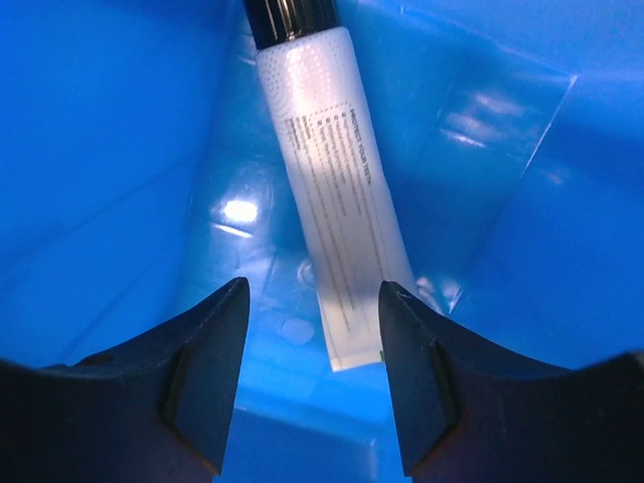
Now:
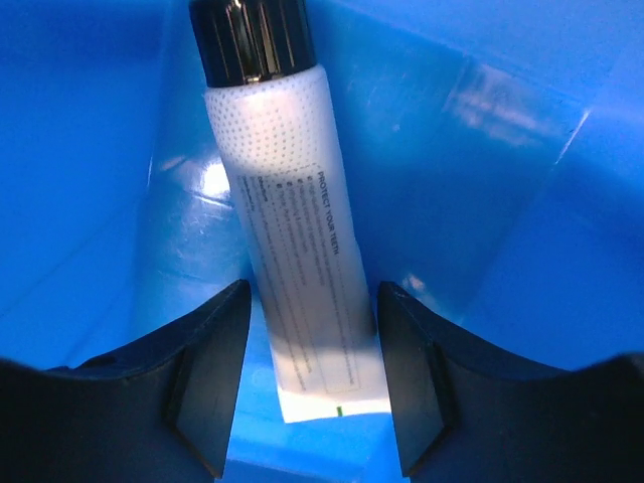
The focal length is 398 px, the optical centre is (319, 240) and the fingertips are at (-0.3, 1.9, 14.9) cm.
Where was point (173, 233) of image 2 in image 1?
[222, 188]
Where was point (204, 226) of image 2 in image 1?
[249, 181]
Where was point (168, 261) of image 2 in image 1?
[216, 213]
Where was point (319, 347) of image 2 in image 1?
[362, 289]
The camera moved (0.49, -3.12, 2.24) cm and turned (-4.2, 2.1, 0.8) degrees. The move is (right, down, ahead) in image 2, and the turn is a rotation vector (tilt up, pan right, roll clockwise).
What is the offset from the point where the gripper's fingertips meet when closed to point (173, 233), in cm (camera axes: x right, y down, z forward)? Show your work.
Match in image 1: (222, 188)
Lens distortion: small
With the camera's turn undone = (222, 188) rotated by (4.2, -2.1, -0.8) degrees = (204, 159)
Shift in y = 159 - 233 = -74 px
Pixels from centre = 159 - 240 = -81 px
Depth = (focal length × move down - pixels from centre × move ahead) / shift = (398 × (-3.12) - (-81) × 2.24) / (-74) = (-1241.76 - (-181.44)) / (-74) = -1060.32 / (-74) = 14.3 cm
Right of the camera = (x - centre x) × depth / focal length = (173 - 319) × 14.3 / 398 = -5.2 cm
Down from the camera = (y - centre y) × depth / focal length = (233 - 240) × 14.3 / 398 = -0.3 cm
Offset = (right, down, depth) - fingertips = (-5.2, -0.3, 14.3) - (-0.3, 1.9, 14.9) = (-4.9, -2.2, -0.6) cm
Between the fingers? no
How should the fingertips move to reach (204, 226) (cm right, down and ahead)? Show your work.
Match in image 1: (249, 181)
Lens distortion: small
With the camera's turn undone = (249, 181) rotated by (4.2, -2.1, -0.8) degrees = (232, 151)
Shift in y = 151 - 226 = -75 px
Pixels from centre = 151 - 240 = -89 px
Depth = (focal length × move down - pixels from centre × move ahead) / shift = (398 × (-3.12) - (-89) × 2.24) / (-75) = (-1241.76 - (-199.36)) / (-75) = -1042.4 / (-75) = 13.9 cm
Right of the camera = (x - centre x) × depth / focal length = (204 - 319) × 13.9 / 398 = -4.0 cm
Down from the camera = (y - centre y) × depth / focal length = (226 - 240) × 13.9 / 398 = -0.5 cm
Offset = (right, down, depth) - fingertips = (-4.0, -0.5, 13.9) - (-0.3, 1.9, 14.9) = (-3.7, -2.4, -1.0) cm
Between the fingers? no
